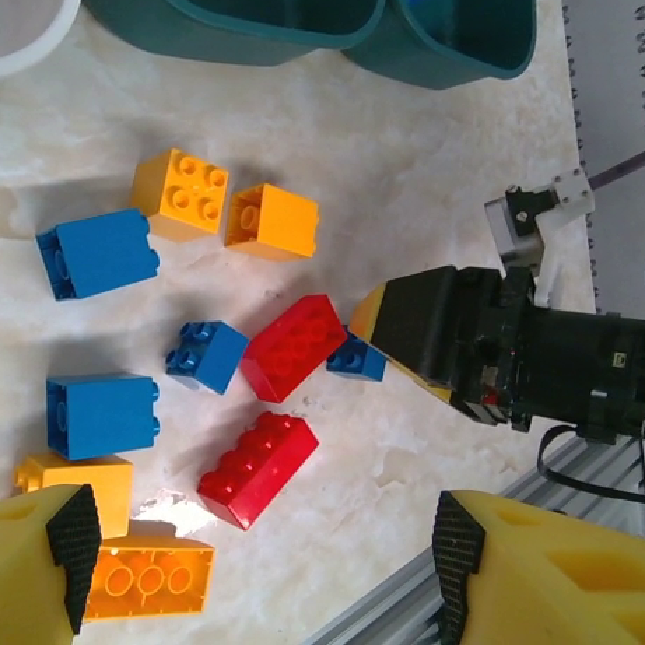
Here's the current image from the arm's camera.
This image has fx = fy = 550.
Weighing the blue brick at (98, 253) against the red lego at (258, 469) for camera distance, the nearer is the blue brick.
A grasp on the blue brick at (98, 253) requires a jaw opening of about 0.031 m.
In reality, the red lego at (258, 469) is 0.033 m wide.
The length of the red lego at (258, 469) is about 0.066 m.
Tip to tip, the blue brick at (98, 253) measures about 0.047 m.
